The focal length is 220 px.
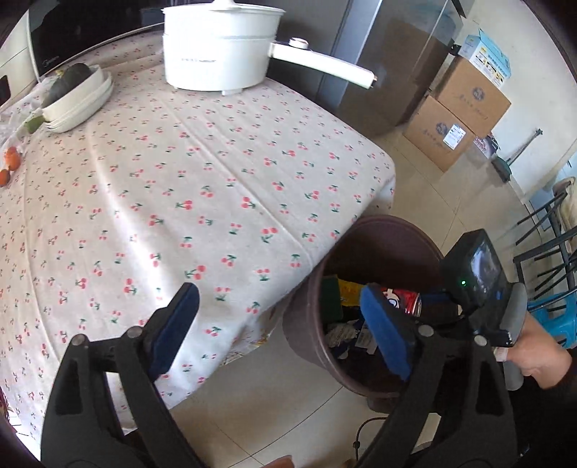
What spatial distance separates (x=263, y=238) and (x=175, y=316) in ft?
0.44

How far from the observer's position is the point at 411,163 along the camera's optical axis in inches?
34.60

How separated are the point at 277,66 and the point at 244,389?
829 millimetres

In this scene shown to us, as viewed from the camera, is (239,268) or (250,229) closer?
(239,268)

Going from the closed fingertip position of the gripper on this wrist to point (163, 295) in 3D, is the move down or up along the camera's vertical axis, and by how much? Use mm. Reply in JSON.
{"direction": "down", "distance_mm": 24}

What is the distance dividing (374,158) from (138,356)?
1.211ft

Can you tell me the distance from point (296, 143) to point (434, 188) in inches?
34.95

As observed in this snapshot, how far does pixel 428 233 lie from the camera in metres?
0.69

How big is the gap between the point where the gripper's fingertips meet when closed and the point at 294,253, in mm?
78

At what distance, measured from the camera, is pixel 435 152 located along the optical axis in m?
0.92

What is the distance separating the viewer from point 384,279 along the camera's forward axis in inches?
16.07

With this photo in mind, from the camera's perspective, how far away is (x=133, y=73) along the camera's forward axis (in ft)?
1.16

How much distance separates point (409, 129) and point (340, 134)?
3.046 ft

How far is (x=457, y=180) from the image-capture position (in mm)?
959

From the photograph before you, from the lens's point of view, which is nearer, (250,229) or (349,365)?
(250,229)

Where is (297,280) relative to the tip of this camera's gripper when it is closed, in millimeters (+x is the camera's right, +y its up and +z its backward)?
(17, -16, -74)

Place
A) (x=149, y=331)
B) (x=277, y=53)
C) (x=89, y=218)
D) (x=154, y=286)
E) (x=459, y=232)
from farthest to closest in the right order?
(x=459, y=232) → (x=277, y=53) → (x=89, y=218) → (x=154, y=286) → (x=149, y=331)

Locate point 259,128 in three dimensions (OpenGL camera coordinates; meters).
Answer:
(-0.029, 0.145, -0.305)

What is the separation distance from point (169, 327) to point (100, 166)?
0.903 ft

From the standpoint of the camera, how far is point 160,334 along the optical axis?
0.07 meters

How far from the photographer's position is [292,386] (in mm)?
411

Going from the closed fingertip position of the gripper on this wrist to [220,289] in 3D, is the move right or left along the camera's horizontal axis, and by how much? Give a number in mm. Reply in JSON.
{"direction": "left", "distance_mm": 49}

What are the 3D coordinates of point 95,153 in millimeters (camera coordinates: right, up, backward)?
(-272, 108, -230)

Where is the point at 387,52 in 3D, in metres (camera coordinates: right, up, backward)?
(0.274, 0.440, -0.380)

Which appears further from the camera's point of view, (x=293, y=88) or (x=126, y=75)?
(x=293, y=88)

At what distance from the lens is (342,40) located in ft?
1.13

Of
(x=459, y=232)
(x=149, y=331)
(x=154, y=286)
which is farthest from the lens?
(x=459, y=232)
